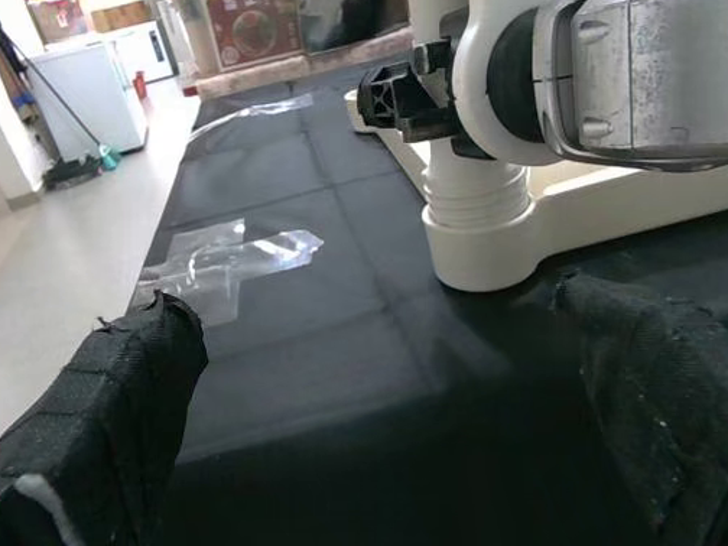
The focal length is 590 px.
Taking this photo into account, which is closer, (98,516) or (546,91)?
(98,516)

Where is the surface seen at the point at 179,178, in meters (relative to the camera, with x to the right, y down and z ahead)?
(-0.196, -0.100, 0.609)

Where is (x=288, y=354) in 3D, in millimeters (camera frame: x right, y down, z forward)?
(-39, 41, 294)

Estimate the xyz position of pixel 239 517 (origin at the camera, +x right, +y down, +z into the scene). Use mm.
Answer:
(-54, 106, 255)

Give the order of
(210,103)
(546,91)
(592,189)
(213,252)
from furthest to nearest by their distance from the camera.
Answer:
1. (210,103)
2. (213,252)
3. (592,189)
4. (546,91)

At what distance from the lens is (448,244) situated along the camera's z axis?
302 millimetres

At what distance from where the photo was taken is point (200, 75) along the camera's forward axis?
124.8 centimetres

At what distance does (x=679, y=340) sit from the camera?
7.4 cm

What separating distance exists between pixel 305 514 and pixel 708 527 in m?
0.21

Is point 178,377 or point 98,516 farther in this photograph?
point 178,377

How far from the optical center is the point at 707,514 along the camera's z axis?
0.223ft

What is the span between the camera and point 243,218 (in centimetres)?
46.6

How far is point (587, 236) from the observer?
32.0cm

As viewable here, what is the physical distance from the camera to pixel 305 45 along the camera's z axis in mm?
1247

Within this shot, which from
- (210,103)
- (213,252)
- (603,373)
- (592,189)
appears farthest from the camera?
(210,103)

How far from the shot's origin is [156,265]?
1.378 feet

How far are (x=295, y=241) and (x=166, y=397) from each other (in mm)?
325

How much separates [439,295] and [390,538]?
121 mm

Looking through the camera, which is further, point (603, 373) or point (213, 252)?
point (213, 252)

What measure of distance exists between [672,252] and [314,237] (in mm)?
222

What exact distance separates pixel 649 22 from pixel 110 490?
158 mm

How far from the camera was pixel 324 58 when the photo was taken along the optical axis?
49.89 inches

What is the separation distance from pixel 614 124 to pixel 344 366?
6.40 inches
